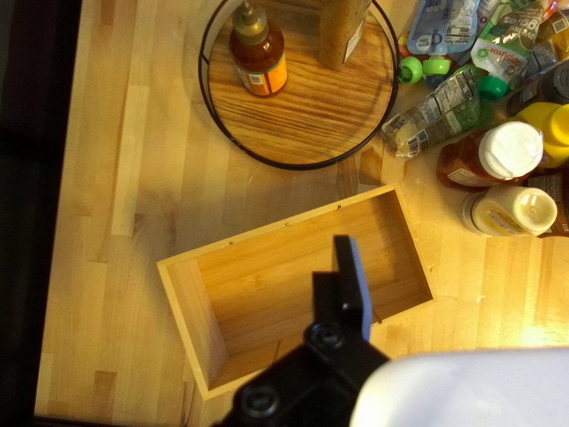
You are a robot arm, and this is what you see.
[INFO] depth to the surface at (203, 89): 22.0 in
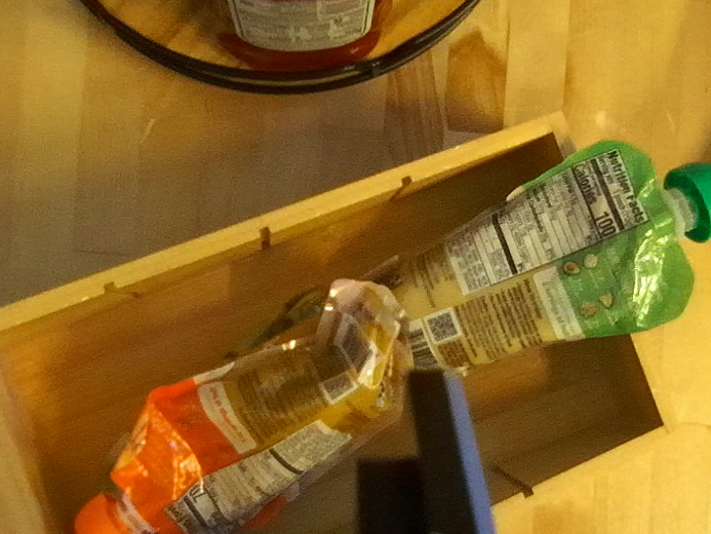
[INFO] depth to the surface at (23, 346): 18.8 in
